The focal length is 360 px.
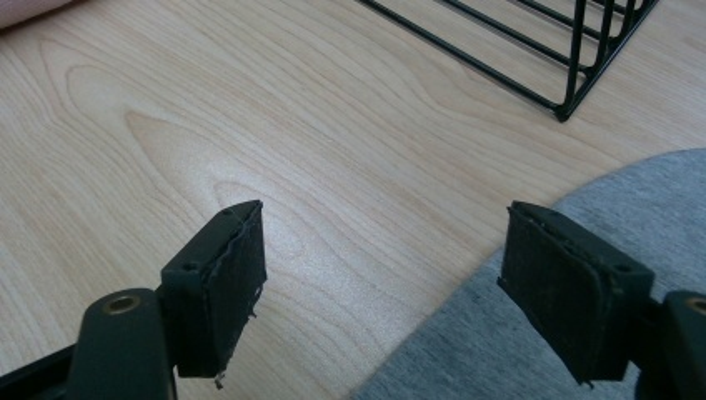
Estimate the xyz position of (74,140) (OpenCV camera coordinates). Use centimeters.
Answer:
(-11.5, -2.5, 14.9)

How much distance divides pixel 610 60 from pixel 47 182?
0.262 m

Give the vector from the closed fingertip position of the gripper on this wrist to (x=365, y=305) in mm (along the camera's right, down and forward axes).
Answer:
(-4, 27, 10)

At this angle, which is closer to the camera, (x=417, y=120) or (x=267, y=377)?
(x=267, y=377)

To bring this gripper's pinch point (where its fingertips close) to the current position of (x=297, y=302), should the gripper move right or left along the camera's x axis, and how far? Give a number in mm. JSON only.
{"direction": "left", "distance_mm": 27}

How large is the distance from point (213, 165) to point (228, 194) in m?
0.015

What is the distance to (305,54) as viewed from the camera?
0.178 m

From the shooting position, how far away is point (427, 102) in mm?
167

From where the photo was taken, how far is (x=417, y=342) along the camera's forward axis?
0.113m

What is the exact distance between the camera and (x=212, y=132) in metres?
0.154

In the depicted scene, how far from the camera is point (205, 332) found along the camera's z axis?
0.066m

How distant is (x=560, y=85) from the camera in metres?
0.175

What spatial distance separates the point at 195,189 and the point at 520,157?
0.135 meters

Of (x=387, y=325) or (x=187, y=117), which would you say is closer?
(x=387, y=325)

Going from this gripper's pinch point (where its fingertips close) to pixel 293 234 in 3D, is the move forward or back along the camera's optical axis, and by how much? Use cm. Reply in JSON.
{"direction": "forward", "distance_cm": 2.1}

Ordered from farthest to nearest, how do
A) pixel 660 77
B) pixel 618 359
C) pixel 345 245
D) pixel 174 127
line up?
1. pixel 660 77
2. pixel 174 127
3. pixel 345 245
4. pixel 618 359

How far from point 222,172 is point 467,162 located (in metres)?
0.101

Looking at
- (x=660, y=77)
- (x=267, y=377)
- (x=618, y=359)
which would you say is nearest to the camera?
(x=618, y=359)

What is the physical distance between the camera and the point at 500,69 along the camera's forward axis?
17.9cm

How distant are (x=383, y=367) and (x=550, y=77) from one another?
157 millimetres

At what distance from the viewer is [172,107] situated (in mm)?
159

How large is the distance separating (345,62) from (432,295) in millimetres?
117

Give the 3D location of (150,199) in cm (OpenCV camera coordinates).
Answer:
(-7.7, -0.1, 13.8)

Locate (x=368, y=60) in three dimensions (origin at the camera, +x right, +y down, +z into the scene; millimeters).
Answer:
(9, -69, 178)

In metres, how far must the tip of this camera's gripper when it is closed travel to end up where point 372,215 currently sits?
0.026

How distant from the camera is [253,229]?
0.296 feet

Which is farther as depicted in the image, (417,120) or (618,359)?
(417,120)
